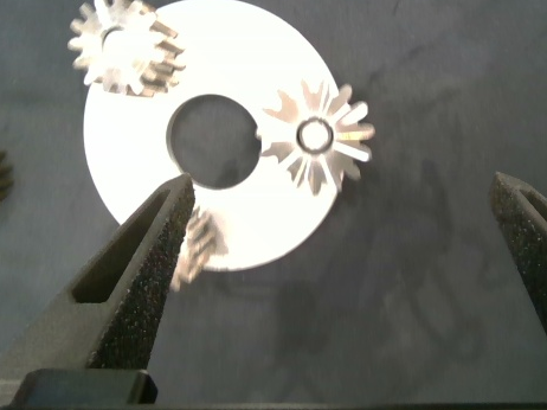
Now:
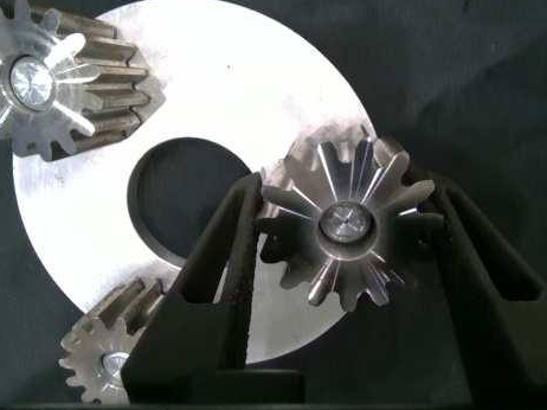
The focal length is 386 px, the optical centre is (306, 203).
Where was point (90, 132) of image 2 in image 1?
[152, 78]
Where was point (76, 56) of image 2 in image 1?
[149, 27]
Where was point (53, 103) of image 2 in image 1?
[131, 58]
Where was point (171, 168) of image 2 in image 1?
[196, 118]
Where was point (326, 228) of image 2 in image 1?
[301, 136]
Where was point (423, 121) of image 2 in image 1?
[370, 85]
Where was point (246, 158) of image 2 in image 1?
[250, 108]
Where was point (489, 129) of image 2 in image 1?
[414, 91]
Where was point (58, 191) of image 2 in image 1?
[115, 133]
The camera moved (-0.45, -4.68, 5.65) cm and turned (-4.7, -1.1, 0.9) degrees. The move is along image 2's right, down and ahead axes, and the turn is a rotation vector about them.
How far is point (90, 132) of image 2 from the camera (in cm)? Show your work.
In image 1: (152, 78)
Lens distortion: small
Corrected for the turn = (152, 78) rotated by (4.7, 1.1, -0.9) degrees = (154, 46)
Parallax in y = 46 − 132 = -86 px
Pixels from centre = 46 − 203 = -157 px
Depth = (focal length × move down − pixels from centre × move ahead) ÷ parallax = (386 × (-4.68) − (-157) × 5.65) ÷ (-86) = (-1806.48 − (-887.05)) ÷ (-86) = -919.43 ÷ (-86) = 10.7 cm
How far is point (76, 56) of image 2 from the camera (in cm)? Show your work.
In image 1: (149, 27)
Lens distortion: small
Corrected for the turn = (149, 27) rotated by (4.7, 1.1, -0.9) degrees = (148, -9)
Parallax in x = 148 − 76 = 72 px
Pixels from centre = 148 − 306 = -158 px
Depth = (focal length × move right − pixels from centre × move ahead) ÷ parallax = (386 × (-0.45) − (-158) × 5.65) ÷ 72 = (-173.7 − (-892.7)) ÷ 72 = 719 ÷ 72 = 10.0 cm
